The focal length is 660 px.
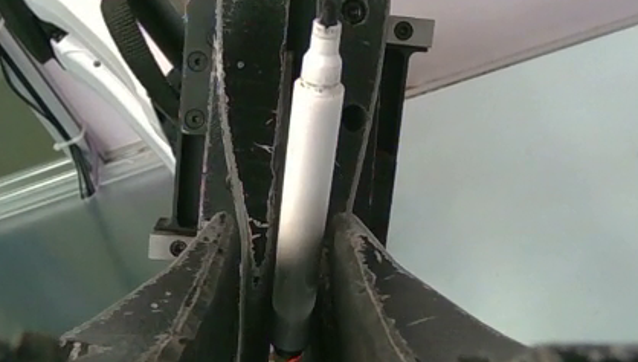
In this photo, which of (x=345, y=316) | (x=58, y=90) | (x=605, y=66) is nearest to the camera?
(x=345, y=316)

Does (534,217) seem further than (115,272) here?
No

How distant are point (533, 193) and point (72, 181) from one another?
0.54 meters

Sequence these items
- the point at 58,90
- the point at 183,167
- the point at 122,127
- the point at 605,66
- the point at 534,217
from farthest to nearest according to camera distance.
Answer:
the point at 122,127
the point at 58,90
the point at 605,66
the point at 534,217
the point at 183,167

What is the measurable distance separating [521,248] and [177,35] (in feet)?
1.24

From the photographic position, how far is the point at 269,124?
17.8 centimetres

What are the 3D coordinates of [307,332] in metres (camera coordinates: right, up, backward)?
(-0.003, -0.032, -0.141)

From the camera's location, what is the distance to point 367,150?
0.19 metres

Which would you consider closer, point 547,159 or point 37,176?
point 547,159

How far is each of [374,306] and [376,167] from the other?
0.388 ft

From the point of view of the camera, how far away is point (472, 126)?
0.67 meters

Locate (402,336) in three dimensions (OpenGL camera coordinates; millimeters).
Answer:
(10, -19, -82)

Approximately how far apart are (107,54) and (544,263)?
1.209 ft

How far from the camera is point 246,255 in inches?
5.95

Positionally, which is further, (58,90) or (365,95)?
(58,90)

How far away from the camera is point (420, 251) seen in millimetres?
581

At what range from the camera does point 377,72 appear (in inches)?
7.29

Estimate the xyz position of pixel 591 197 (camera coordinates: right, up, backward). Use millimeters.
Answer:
(228, -13, -565)

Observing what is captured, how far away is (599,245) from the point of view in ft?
1.74

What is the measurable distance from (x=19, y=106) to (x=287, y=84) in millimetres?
809

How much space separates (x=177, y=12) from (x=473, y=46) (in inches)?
22.96

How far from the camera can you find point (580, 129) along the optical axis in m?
0.62

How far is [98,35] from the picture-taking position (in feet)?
1.29
